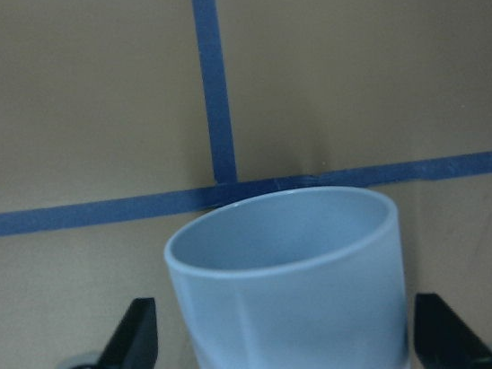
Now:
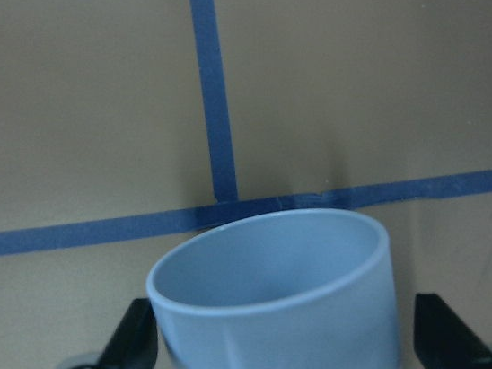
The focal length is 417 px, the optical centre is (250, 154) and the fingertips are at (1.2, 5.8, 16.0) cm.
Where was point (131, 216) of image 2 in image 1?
[133, 197]
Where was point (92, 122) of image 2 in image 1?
[94, 106]
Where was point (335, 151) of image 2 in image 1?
[331, 135]
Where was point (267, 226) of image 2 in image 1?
[279, 203]
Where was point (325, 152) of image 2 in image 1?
[322, 136]
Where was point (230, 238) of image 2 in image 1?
[242, 214]
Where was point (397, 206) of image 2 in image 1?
[391, 188]
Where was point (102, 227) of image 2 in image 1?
[105, 208]
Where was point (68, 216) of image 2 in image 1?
[72, 197]
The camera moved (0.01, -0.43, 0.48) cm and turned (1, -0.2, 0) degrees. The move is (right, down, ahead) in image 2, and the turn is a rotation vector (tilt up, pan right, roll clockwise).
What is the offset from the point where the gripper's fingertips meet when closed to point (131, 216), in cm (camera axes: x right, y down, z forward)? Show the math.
In image 1: (133, 197)
Lens distortion: small
With the camera's turn undone = (133, 197) rotated by (-1, 0.2, 0) degrees = (134, 204)
Parallax in y = 204 - 216 = -12 px
Pixels from centre = 204 - 154 = 50 px
Depth = (focal length · move down - pixels from centre · move ahead) / parallax = (417 · (-0.43) - 50 · 0.48) / (-12) = (-179.31 - 24) / (-12) = -203.31 / (-12) = 16.9 cm
Right of the camera = (x - centre x) · depth / focal length = (131 - 250) · 16.9 / 417 = -4.8 cm
Down from the camera = (y - centre y) · depth / focal length = (216 - 154) · 16.9 / 417 = 2.5 cm
From the fingertips = (right, down, depth) - fingertips = (-4.8, 2.5, 16.9) - (1.2, 5.8, 16.0) = (-6.0, -3.3, 0.9) cm
Is that point where the fingertips would close? no
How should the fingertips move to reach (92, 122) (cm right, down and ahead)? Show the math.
In image 1: (94, 106)
Lens distortion: small, but there's too little parallax to triangulate reliably
Depth by eye ≈ 17.6 cm
Right of the camera = (x - centre x) · depth / focal length = (92 - 250) · 17.6 / 417 = -6.7 cm
Down from the camera = (y - centre y) · depth / focal length = (122 - 154) · 17.6 / 417 = -1.4 cm
From the fingertips = (right, down, depth) - fingertips = (-6.7, -1.4, 17.6) - (1.2, 5.8, 16.0) = (-7.9, -7.2, 1.6) cm
Is that point where the fingertips would close? no
